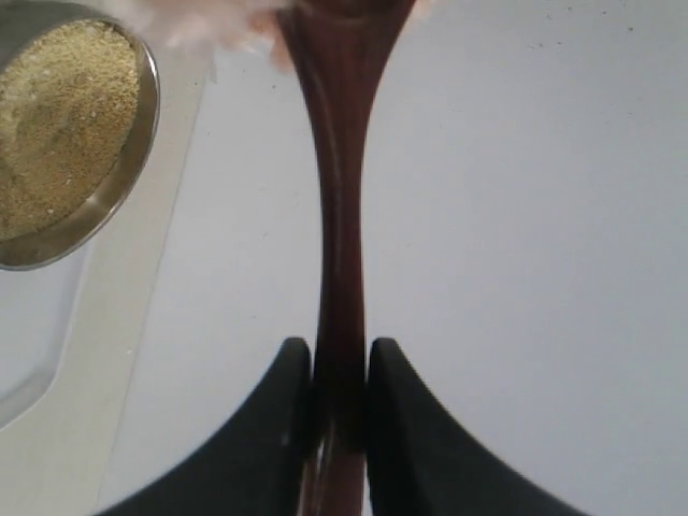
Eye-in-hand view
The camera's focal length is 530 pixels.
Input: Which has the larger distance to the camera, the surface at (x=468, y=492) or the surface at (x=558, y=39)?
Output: the surface at (x=558, y=39)
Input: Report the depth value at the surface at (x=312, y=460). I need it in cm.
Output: 10.1 centimetres
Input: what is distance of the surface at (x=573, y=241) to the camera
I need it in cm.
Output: 44.7 centimetres
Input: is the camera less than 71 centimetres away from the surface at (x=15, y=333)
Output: yes
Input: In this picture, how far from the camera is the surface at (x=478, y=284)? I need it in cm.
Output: 48.6 centimetres
